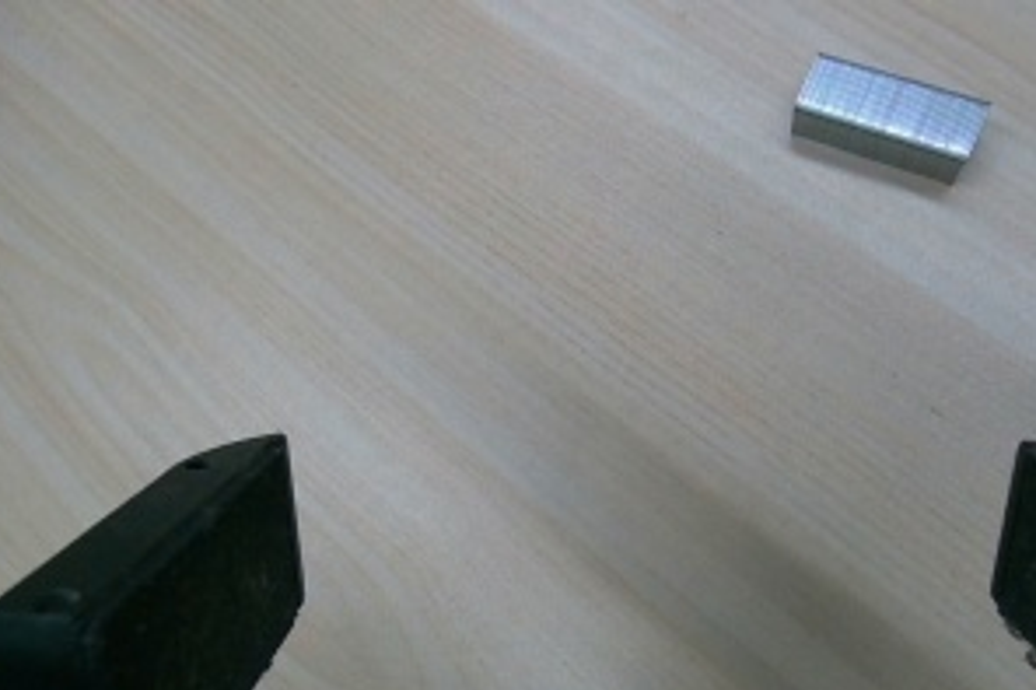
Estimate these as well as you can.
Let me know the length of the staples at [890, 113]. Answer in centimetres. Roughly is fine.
3 cm
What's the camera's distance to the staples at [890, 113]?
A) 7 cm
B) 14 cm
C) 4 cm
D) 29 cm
B)
